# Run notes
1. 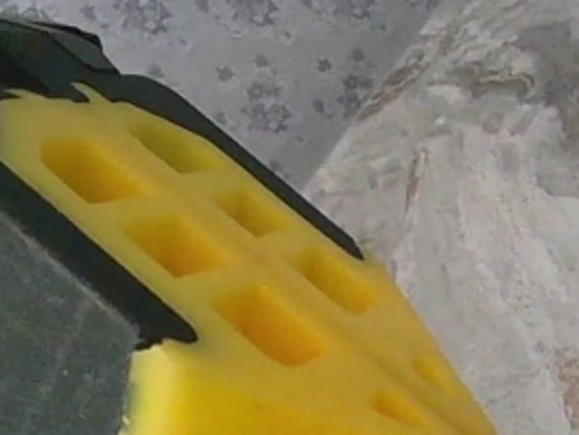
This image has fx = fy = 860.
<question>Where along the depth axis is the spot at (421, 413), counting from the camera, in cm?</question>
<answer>8 centimeters.</answer>
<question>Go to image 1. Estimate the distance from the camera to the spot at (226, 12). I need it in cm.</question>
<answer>69 centimeters.</answer>
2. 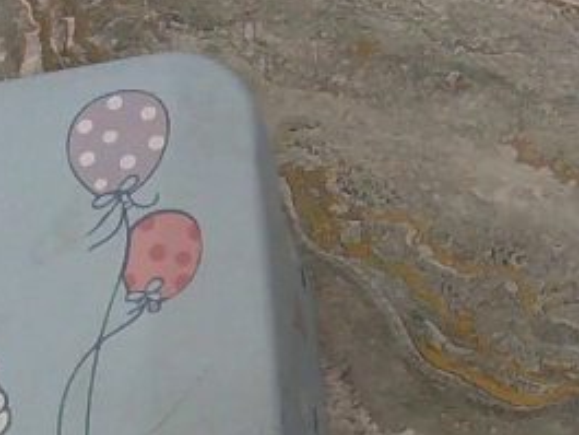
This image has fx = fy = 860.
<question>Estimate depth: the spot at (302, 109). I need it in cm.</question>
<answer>21 centimeters.</answer>
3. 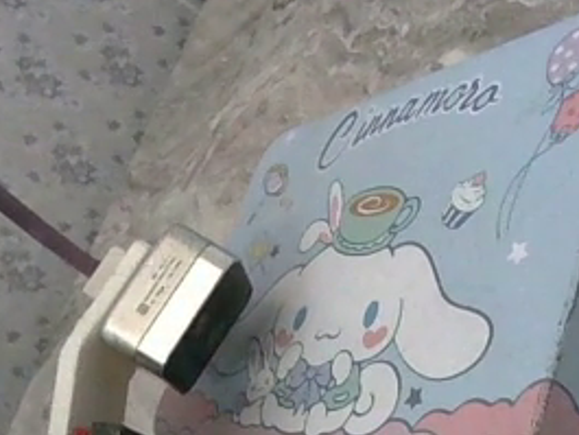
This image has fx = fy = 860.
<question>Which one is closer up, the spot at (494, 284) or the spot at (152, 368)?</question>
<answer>The spot at (494, 284).</answer>
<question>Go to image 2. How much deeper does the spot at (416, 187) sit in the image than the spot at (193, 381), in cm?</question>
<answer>9 centimeters.</answer>
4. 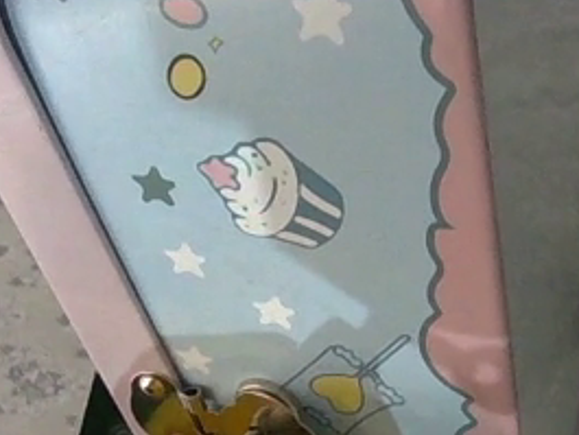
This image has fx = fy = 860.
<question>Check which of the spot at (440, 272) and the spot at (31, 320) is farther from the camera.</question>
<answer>The spot at (31, 320).</answer>
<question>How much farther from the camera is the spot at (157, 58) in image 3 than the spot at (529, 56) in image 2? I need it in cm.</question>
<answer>70 centimeters.</answer>
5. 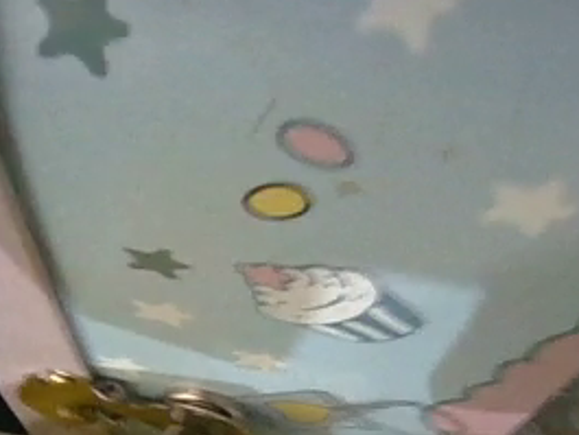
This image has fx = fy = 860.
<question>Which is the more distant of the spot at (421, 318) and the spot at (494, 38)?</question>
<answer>The spot at (421, 318).</answer>
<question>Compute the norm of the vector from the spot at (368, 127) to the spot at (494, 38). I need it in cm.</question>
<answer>1 centimeter.</answer>
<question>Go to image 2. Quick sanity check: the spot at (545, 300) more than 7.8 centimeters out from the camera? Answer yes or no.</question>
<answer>Yes.</answer>
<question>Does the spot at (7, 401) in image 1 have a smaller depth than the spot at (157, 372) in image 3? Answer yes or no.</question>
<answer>Yes.</answer>
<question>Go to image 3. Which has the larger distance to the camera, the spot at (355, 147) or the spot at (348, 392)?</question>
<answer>The spot at (355, 147).</answer>
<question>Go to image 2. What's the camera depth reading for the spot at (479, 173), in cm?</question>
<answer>20 centimeters.</answer>
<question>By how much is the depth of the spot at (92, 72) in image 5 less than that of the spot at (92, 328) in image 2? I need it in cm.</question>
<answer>4 centimeters.</answer>
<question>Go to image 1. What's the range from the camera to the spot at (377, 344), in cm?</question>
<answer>9 centimeters.</answer>
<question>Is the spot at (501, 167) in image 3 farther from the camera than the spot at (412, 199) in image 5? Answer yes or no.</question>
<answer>Yes.</answer>
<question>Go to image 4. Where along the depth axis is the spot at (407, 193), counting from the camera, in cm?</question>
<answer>10 centimeters.</answer>
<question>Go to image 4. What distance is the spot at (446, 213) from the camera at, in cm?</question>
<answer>10 centimeters.</answer>
